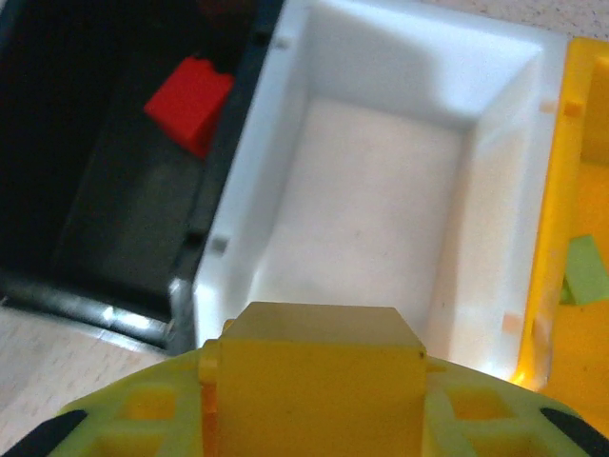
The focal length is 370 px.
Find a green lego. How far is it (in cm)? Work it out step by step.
Location: (585, 269)
Opposite edges: (585, 236), (585, 304)
Apparent size = 304 - 236 = 68 px
Real size ≈ 3.3 cm
Depth = focal length × real size / apparent size = 370 × 3.3 / 68 = 18.0 cm
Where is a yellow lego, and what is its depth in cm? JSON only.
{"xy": [314, 366], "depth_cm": 6.3}
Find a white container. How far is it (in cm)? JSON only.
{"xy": [381, 200], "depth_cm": 22.1}
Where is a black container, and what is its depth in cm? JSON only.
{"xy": [105, 181], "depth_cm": 22.6}
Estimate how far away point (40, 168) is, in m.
0.193
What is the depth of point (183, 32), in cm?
20.7
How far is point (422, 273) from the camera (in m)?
0.213
